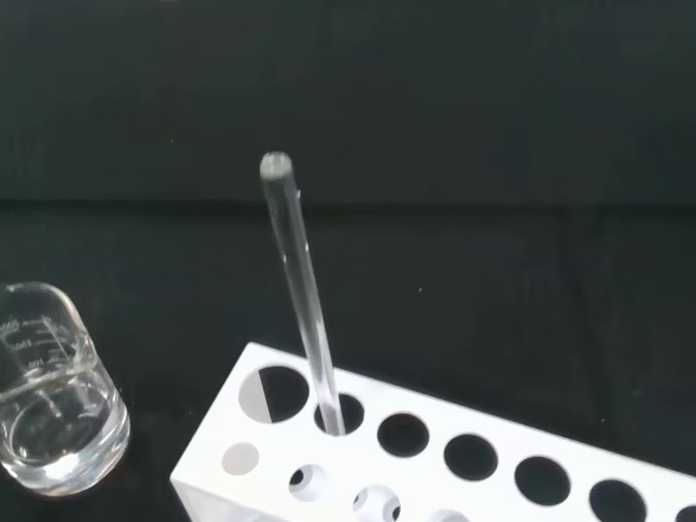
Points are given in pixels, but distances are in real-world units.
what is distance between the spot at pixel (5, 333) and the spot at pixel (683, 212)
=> 0.43 metres
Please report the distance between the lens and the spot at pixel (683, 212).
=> 0.50 metres
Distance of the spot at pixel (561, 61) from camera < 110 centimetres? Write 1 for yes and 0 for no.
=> 1
